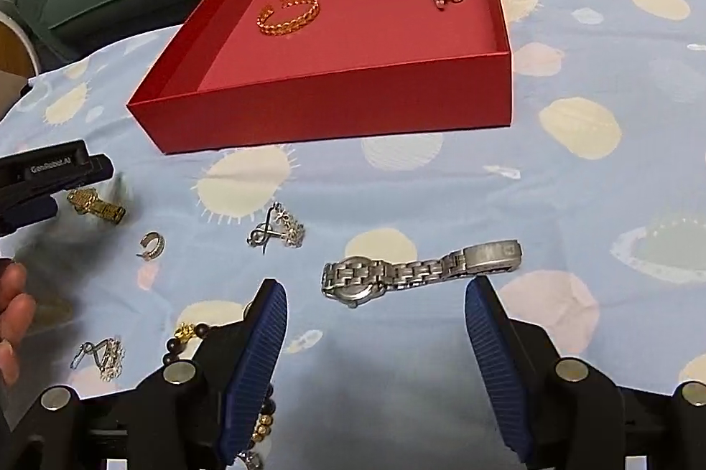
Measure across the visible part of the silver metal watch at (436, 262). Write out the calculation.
Real size ≈ 9.1 cm
Endpoints: (321, 289), (519, 243)
Size in pixels = √((519 - 321)² + (289 - 243)²) = 203 px
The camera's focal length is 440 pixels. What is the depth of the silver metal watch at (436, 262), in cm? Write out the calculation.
Depth = focal length × real size / size in pixels = 440 × 9.1 / 203 = 19.7 cm
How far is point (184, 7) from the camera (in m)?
0.946
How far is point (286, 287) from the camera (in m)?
0.203
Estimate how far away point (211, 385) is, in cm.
7.4
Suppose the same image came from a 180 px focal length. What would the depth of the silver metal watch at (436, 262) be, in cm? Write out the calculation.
Depth = focal length × real size / size in pixels = 180 × 9.1 / 203 = 8.1 cm
